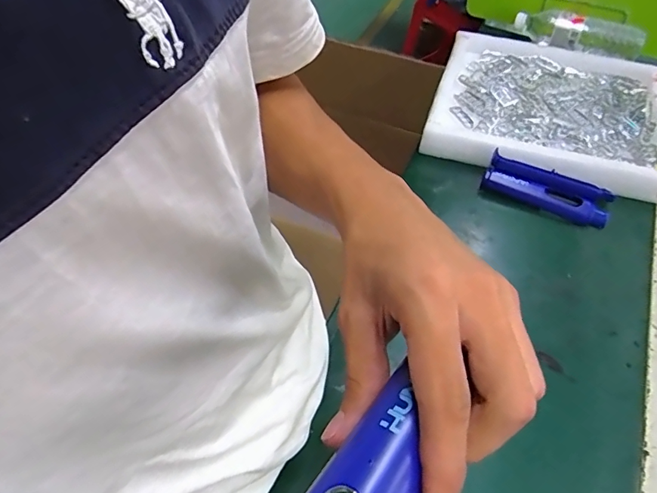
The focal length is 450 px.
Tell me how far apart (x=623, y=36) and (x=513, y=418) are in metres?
0.874

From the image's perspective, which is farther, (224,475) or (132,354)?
(224,475)

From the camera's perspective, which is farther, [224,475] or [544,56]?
[544,56]

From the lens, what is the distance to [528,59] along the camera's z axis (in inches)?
29.76

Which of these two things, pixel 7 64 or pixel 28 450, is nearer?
pixel 7 64

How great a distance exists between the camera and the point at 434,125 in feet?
2.140

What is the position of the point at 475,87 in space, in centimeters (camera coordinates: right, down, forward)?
(24.1, -26.0, 72.2)

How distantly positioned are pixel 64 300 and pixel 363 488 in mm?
133

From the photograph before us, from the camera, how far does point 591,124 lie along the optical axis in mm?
666

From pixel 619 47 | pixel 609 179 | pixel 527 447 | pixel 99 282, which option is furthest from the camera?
pixel 619 47

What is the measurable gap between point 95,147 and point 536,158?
1.975 ft

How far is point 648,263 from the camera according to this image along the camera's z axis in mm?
556

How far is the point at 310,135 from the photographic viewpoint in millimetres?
299

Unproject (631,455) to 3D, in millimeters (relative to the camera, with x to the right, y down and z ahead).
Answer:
(301, 208, 424)

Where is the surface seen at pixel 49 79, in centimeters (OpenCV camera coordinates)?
(-8.5, -5.1, 14.9)

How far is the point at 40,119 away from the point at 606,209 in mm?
652

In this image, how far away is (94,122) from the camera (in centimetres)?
16.2

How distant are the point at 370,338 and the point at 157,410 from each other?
126 mm

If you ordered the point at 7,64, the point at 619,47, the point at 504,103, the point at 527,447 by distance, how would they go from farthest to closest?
the point at 619,47 → the point at 504,103 → the point at 527,447 → the point at 7,64

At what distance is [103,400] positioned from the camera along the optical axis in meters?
0.222

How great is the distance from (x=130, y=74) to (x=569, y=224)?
1.920 ft

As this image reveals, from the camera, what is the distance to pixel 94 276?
190 mm

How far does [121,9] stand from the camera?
15.5 centimetres
